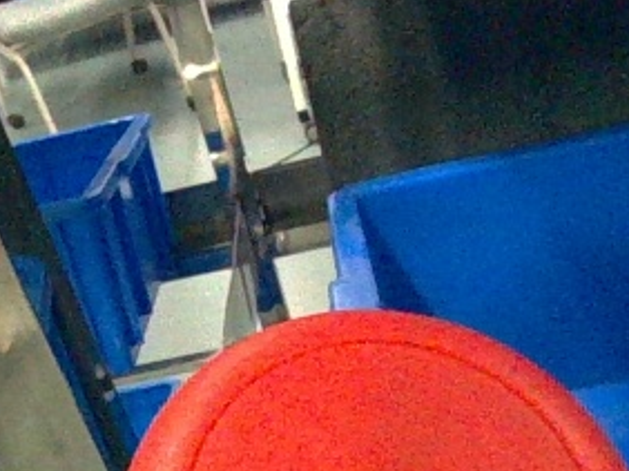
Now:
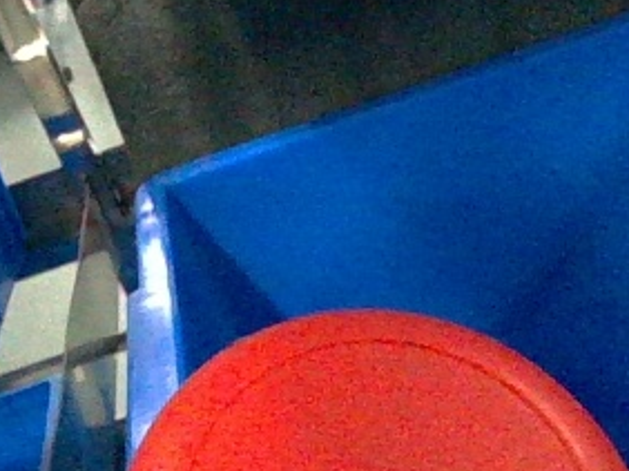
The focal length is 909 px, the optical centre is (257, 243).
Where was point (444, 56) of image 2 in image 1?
[627, 106]
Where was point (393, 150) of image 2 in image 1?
[569, 187]
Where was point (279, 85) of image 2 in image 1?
[470, 117]
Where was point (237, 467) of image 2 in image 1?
on the gripper
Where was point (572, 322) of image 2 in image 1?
out of view
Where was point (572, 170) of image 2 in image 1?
out of view
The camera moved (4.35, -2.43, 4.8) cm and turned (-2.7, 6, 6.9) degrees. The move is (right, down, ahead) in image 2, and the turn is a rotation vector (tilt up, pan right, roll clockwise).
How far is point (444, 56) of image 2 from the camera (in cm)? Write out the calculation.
Match in image 1: (627, 106)
Lens distortion: small
Corrected for the turn = (627, 106) rotated by (2.7, -6, -6.9) degrees = (502, 31)
Disparity in x = 502 - 444 = 58 px
Pixels from centre = 502 - 257 = 245 px
Depth = (focal length × move right - pixels from centre × move ahead) / disparity = (909 × 4.35 - 245 × 4.8) / 58 = (3954.15 - 1176) / 58 = 2778.15 / 58 = 47.9 cm
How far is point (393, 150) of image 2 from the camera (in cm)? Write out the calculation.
Match in image 1: (569, 187)
Lens distortion: small
Corrected for the turn = (569, 187) rotated by (2.7, -6, -6.9) degrees = (456, 116)
Disparity in x = 456 - 393 = 63 px
Pixels from centre = 456 - 257 = 199 px
Depth = (focal length × move right - pixels from centre × move ahead) / disparity = (909 × 4.35 - 199 × 4.8) / 63 = (3954.15 - 955.2) / 63 = 2998.95 / 63 = 47.6 cm
